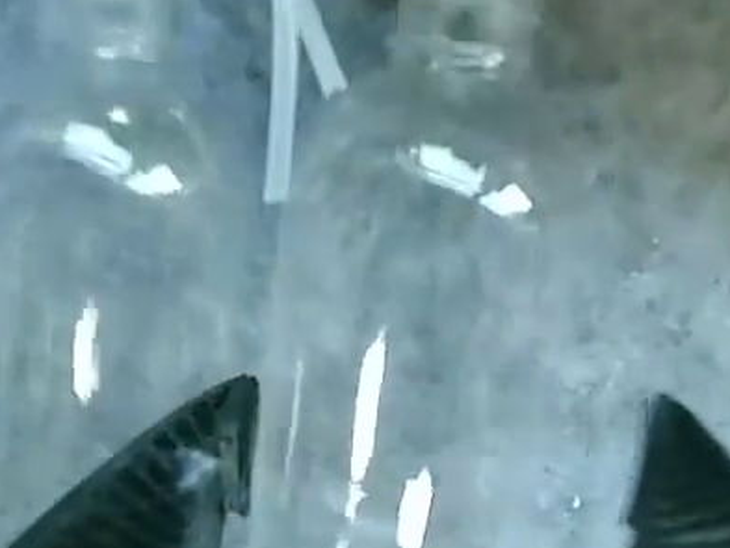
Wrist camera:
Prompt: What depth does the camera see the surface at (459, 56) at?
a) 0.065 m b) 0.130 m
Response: b) 0.130 m

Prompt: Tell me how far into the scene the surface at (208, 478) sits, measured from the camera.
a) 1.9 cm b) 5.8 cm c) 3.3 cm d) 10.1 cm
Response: d) 10.1 cm

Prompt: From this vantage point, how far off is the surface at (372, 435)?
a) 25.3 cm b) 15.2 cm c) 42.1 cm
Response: b) 15.2 cm

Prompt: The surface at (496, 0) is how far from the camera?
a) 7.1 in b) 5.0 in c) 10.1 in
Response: b) 5.0 in

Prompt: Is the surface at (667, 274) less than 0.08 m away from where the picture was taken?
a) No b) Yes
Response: a) No

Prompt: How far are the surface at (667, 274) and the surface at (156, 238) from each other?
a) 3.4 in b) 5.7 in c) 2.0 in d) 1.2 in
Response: a) 3.4 in

